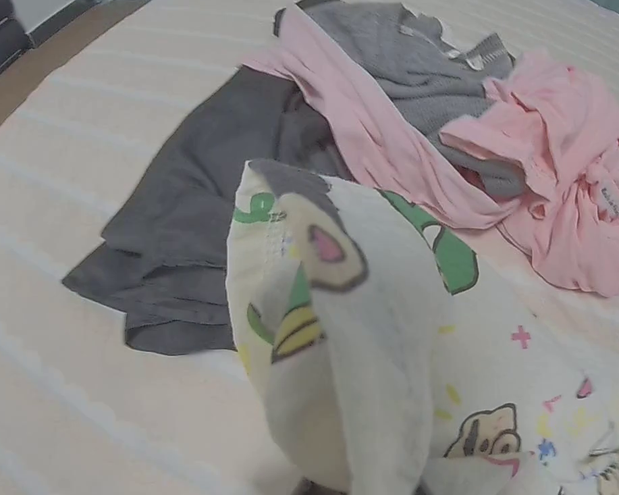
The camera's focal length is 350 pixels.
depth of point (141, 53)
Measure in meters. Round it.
Looks like 0.48 meters.
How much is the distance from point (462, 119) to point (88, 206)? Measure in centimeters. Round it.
Somewhere around 35 centimeters.
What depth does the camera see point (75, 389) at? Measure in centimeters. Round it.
23 centimeters from the camera.
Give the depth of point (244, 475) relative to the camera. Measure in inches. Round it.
8 inches or so.
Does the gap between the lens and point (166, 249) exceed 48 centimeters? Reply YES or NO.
NO
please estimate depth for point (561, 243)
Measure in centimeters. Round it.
About 24 centimeters from the camera.
